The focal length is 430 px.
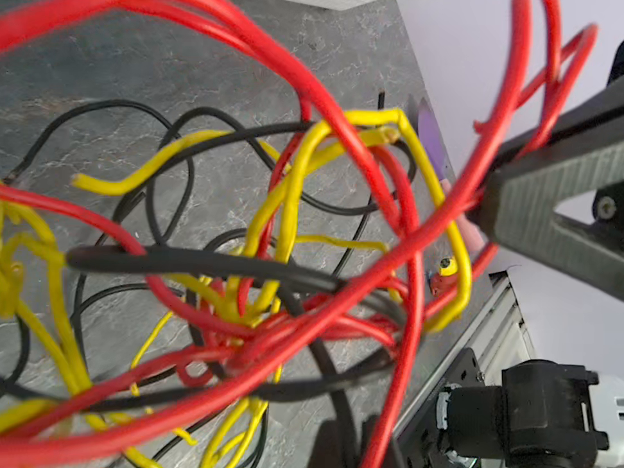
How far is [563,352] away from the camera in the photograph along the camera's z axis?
69.2 cm

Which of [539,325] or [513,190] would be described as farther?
[539,325]

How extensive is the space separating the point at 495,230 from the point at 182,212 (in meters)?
0.240

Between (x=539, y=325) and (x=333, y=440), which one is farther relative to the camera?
(x=539, y=325)

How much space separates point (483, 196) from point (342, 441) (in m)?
0.055

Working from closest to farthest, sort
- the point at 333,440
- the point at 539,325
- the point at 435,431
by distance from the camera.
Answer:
the point at 333,440 < the point at 435,431 < the point at 539,325

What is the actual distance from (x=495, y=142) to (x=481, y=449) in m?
0.407

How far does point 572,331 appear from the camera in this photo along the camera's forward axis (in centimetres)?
67.6

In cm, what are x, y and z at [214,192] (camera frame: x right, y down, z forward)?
(-6.8, -2.9, 31.9)

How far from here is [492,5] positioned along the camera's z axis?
61.1 centimetres

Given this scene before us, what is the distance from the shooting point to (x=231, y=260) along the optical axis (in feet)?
0.256

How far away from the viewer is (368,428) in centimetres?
9.1

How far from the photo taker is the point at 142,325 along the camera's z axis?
0.263 meters

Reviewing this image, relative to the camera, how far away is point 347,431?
3.52 inches

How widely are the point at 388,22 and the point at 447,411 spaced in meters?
0.477

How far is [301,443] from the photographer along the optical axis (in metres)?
0.327

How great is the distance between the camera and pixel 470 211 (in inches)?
3.81

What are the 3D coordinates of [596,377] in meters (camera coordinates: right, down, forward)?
(0.244, 0.114, 0.362)

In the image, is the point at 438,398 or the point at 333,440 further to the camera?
the point at 438,398

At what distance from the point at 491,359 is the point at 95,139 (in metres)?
0.539

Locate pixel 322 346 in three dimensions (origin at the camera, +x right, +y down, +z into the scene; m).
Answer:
(0.003, 0.026, 0.111)

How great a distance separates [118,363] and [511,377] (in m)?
0.334

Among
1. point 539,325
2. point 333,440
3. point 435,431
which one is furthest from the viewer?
point 539,325
